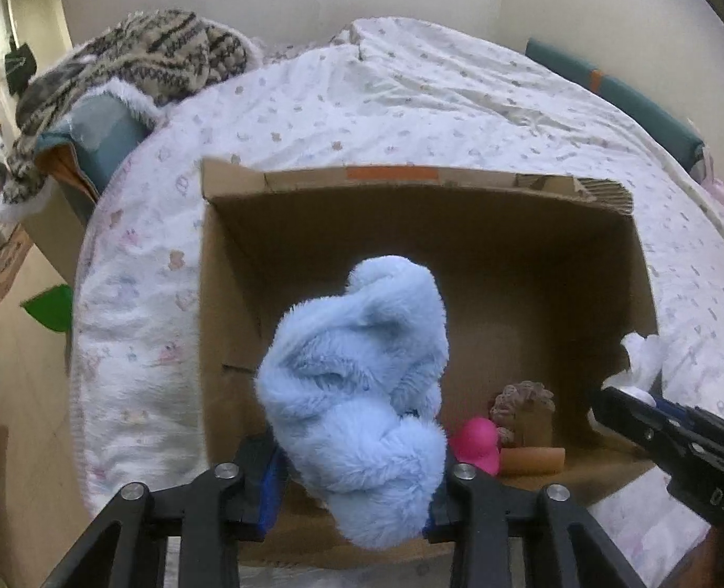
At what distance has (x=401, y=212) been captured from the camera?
0.178 m

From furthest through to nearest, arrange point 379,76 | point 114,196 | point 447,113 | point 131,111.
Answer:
point 379,76
point 447,113
point 131,111
point 114,196

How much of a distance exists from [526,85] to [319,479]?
119.8 cm

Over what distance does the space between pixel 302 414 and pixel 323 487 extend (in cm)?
2.0

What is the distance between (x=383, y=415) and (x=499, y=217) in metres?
0.158

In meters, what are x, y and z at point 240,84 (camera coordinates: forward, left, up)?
(0.605, 0.273, 0.503)

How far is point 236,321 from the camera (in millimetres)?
178

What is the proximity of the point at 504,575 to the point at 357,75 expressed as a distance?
0.879 metres

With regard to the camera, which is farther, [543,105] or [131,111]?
[543,105]

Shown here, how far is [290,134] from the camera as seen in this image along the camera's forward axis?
0.526 m

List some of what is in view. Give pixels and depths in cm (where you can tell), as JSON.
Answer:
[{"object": "pink toy", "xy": [477, 440], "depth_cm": 18.6}, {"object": "brownish knitted toy", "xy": [524, 403], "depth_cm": 21.5}, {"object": "tan cylinder", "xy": [533, 461], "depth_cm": 18.4}, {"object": "open cardboard box", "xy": [455, 178]}, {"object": "fluffy light blue cloth", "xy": [357, 414], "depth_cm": 7.5}, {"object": "patterned knit blanket", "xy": [138, 57]}]

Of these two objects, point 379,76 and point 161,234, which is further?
point 379,76

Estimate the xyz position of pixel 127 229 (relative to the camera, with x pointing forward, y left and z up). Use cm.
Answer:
(28.8, 26.0, 7.9)

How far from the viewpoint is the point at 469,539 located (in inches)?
2.00

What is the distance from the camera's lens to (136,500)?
0.175 feet

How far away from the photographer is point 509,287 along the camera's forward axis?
0.257 meters

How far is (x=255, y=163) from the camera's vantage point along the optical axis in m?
0.445

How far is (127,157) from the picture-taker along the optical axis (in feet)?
1.208
